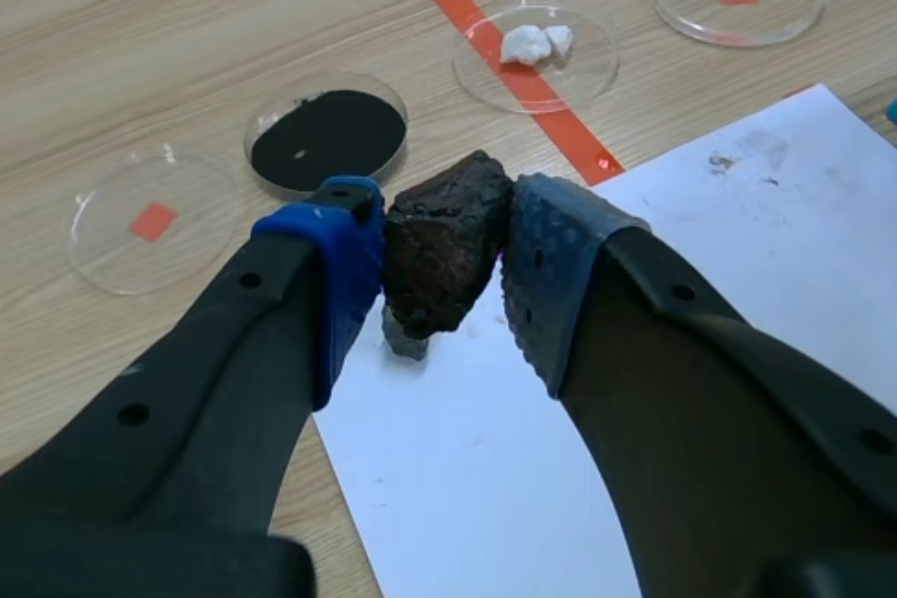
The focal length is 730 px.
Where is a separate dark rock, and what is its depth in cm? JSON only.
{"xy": [448, 223], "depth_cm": 14.1}
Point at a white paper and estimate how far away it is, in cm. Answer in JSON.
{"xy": [807, 219], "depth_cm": 32.0}
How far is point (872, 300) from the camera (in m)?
0.29
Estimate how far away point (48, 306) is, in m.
0.35
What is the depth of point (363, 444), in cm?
28.4
